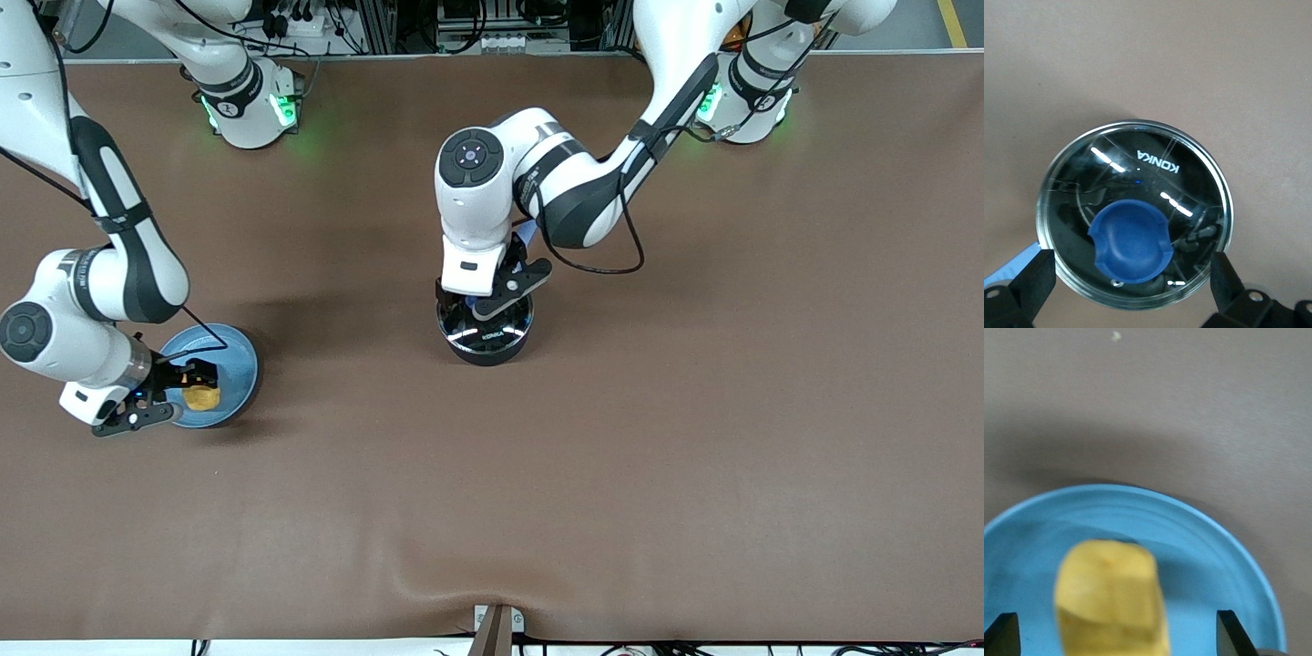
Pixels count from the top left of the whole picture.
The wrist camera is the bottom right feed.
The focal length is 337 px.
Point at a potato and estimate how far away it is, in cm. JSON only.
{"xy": [1113, 622], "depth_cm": 15.7}
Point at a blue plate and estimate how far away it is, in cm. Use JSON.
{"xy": [1208, 550], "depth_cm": 18.8}
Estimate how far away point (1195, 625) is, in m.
0.200
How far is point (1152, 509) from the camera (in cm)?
18.5
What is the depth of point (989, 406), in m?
0.197
